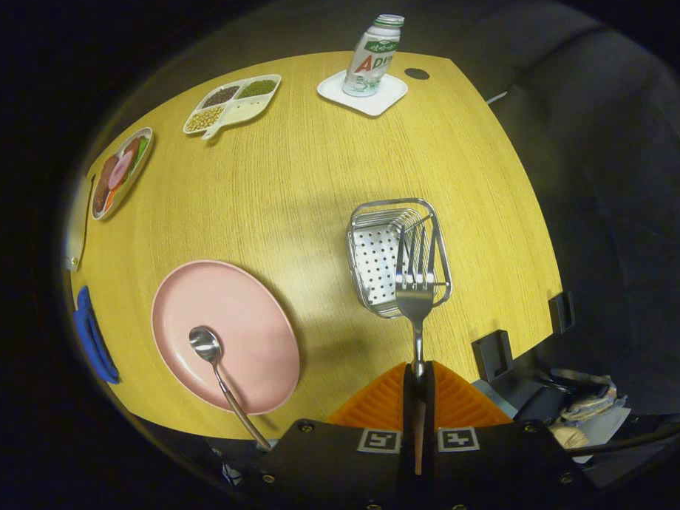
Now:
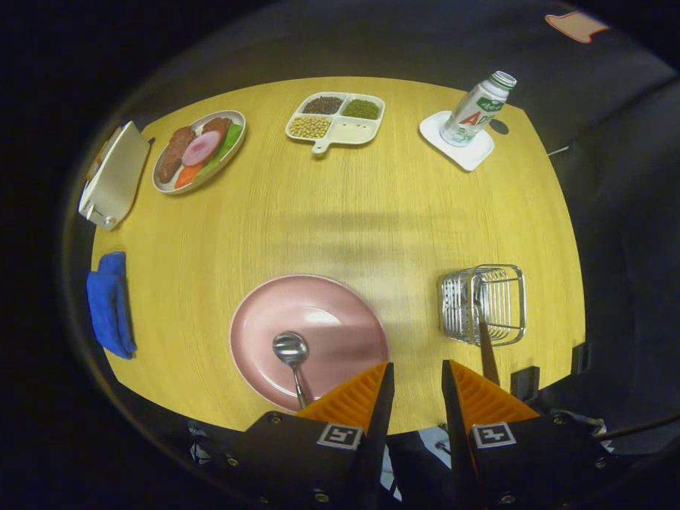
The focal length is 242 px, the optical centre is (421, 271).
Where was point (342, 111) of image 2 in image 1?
[237, 95]
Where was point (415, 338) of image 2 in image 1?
[331, 313]
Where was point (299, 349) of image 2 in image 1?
[212, 342]
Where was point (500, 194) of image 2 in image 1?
[416, 134]
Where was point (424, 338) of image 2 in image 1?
[342, 311]
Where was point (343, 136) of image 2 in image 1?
[235, 117]
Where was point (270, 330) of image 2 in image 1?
[185, 327]
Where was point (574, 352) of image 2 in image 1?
[551, 305]
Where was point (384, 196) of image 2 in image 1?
[276, 160]
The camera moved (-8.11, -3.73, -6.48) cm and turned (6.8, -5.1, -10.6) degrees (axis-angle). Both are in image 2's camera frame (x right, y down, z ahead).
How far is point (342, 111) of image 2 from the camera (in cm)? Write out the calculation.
Same point in image 1: (237, 95)
Lens distortion: too large to triangulate
Depth ~ 32.4 cm
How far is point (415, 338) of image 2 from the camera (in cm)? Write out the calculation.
Same point in image 1: (331, 313)
Lens distortion: too large to triangulate
Depth ~ 32.1 cm
